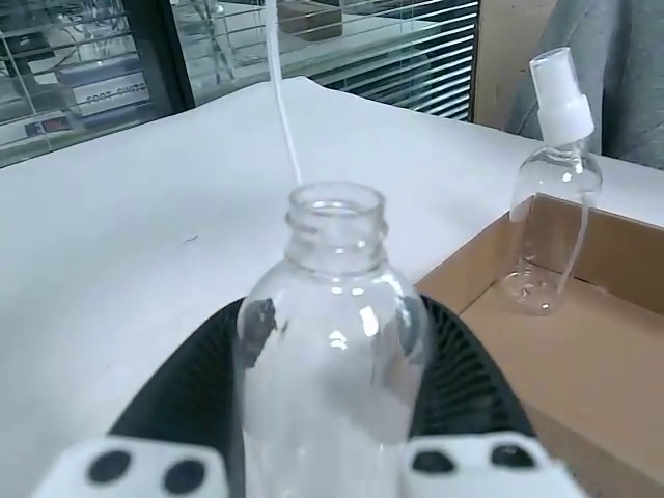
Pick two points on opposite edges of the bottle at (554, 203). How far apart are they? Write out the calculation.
True size ≈ 14.0 cm
Edge pixels: (539, 314), (574, 67)
Size in the image = √((574 - 539)² + (314 - 67)²) = 249 px
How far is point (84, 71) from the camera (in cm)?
61.8
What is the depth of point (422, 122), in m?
0.575
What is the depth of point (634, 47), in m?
0.407
